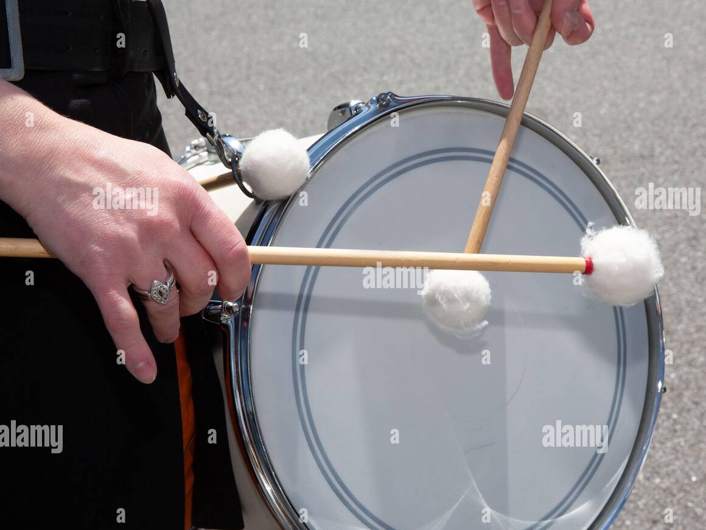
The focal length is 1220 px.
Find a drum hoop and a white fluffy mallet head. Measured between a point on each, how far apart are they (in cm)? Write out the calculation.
Drum hoop: at (266, 239), depth ~ 94.4 cm
White fluffy mallet head: at (622, 264), depth ~ 95.9 cm
Offset in the image plane ~ 28.0 cm
Depth offset = 95.9 - 94.4 = 1.5 cm
Total distance = sqrt(offset in the image plane**2 + depth offset**2) = sqrt(28.0**2 + 1.5**2) = 28.0 cm
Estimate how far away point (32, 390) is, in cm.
88.6
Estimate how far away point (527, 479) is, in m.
1.045
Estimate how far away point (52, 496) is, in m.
0.899
